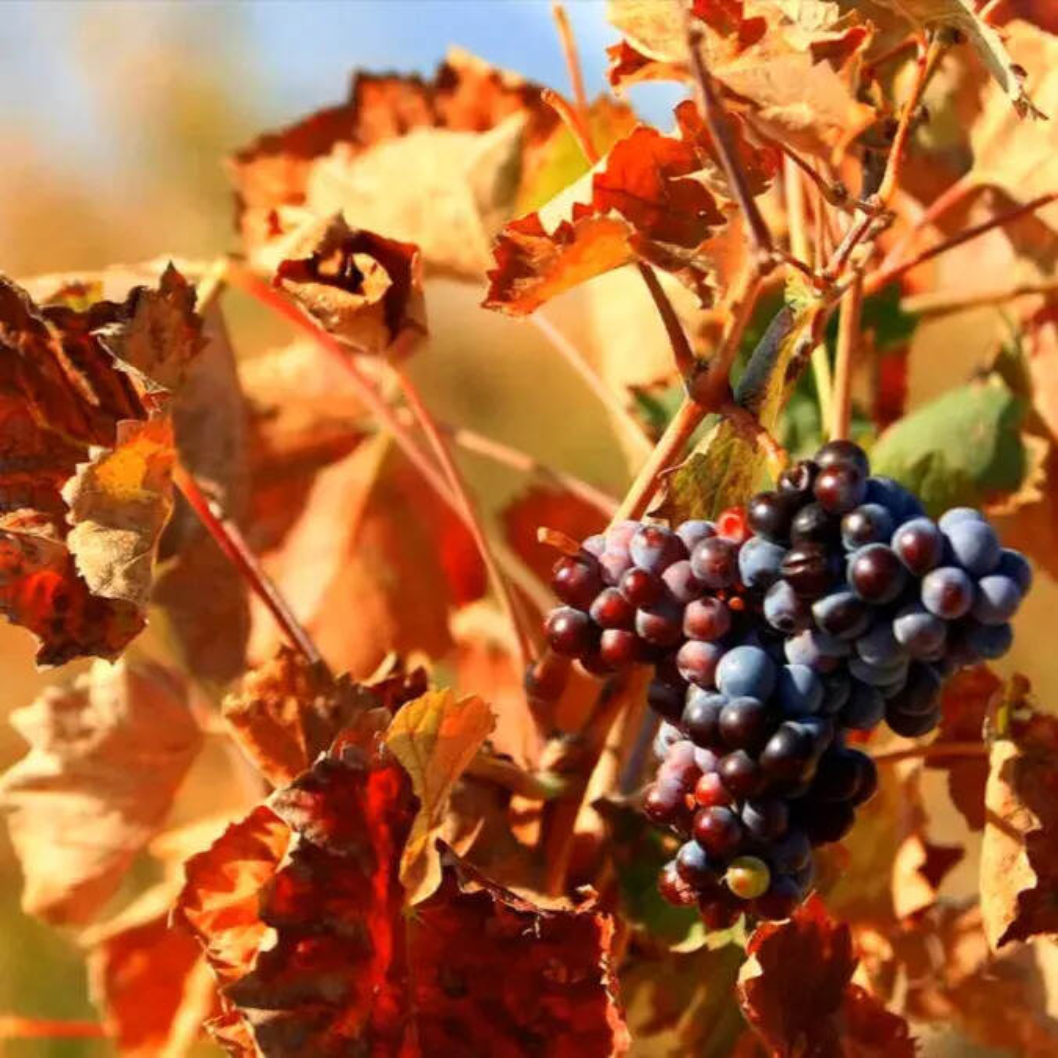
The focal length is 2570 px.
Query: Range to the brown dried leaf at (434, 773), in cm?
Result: 61.5 cm
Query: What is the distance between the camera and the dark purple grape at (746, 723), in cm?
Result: 56.0 cm
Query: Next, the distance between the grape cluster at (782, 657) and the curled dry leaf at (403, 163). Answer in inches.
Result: 10.7 in
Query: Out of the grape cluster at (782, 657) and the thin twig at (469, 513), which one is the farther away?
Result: The thin twig
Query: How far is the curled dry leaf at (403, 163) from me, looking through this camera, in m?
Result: 0.788 m
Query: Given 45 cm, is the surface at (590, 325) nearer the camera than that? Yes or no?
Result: No
